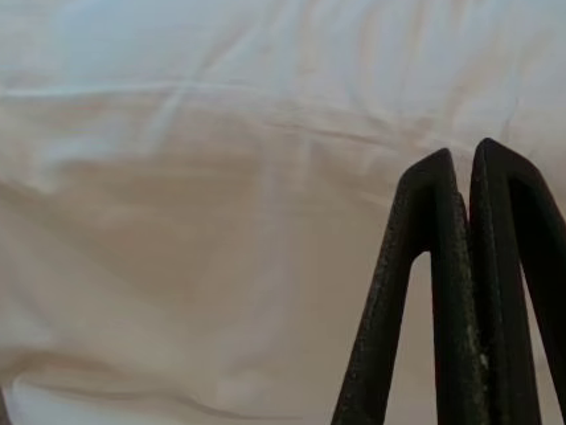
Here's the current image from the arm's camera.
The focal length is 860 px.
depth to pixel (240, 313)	489 mm.
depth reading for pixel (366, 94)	409 mm.
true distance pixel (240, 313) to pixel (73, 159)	121 mm.
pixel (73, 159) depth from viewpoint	465 mm.
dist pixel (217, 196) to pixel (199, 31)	84 mm.
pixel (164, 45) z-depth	449 mm.
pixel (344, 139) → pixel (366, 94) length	24 mm.
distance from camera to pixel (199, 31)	448 mm.
